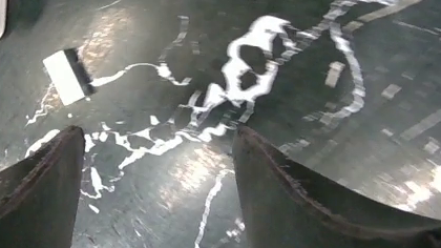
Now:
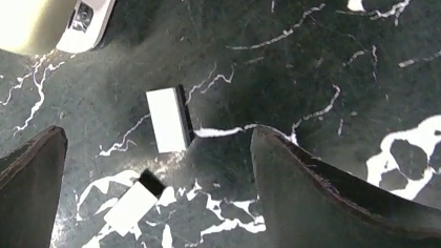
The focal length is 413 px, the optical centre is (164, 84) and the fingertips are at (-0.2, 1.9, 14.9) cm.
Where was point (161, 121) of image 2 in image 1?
[60, 81]
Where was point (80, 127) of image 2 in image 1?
[9, 105]
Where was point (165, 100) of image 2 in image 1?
[59, 63]
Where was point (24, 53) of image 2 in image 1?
out of view
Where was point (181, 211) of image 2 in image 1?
[100, 153]
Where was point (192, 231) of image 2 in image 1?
[113, 167]
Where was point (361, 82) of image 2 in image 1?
[198, 7]
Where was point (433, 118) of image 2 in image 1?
[259, 20]
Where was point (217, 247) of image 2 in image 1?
[136, 175]
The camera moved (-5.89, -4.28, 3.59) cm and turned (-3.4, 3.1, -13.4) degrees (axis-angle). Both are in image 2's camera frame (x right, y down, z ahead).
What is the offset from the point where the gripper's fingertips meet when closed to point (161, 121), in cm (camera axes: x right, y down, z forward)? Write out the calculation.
In image 1: (60, 81)
Lens distortion: small
With the camera's turn undone = (60, 81) rotated by (3.4, -3.1, 13.4) degrees = (42, 29)
Shift in x = 42 - 161 = -119 px
Pixels from centre = 42 - 164 = -122 px
Depth = (focal length * move right - pixels from centre * move ahead) / shift = (413 * (-5.89) - (-122) * 3.59) / (-119) = (-2432.57 - (-437.98)) / (-119) = -1994.59 / (-119) = 16.8 cm
Right of the camera = (x - centre x) * depth / focal length = (161 - 164) * 16.8 / 413 = -0.1 cm
Down from the camera = (y - centre y) * depth / focal length = (121 - 84) * 16.8 / 413 = 1.5 cm
Offset = (right, down, depth) - fingertips = (-0.1, 1.5, 16.8) - (-0.2, 1.9, 14.9) = (0.1, -0.4, 1.9) cm
Between the fingers? maybe
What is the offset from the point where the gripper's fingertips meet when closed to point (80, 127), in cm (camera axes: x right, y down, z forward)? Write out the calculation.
In image 1: (9, 105)
Lens distortion: small
With the camera's turn undone = (9, 105) rotated by (3.4, -3.1, 13.4) degrees = (-15, 41)
Shift in x = -15 - 80 = -95 px
Pixels from centre = -15 - 164 = -179 px
Depth = (focal length * move right - pixels from centre * move ahead) / shift = (413 * (-5.89) - (-179) * 3.59) / (-95) = (-2432.57 - (-642.61)) / (-95) = -1789.96 / (-95) = 18.8 cm
Right of the camera = (x - centre x) * depth / focal length = (80 - 164) * 18.8 / 413 = -3.8 cm
Down from the camera = (y - centre y) * depth / focal length = (127 - 84) * 18.8 / 413 = 2.0 cm
Offset = (right, down, depth) - fingertips = (-3.8, 2.0, 18.8) - (-0.2, 1.9, 14.9) = (-3.6, 0.1, 3.9) cm
Between the fingers? no
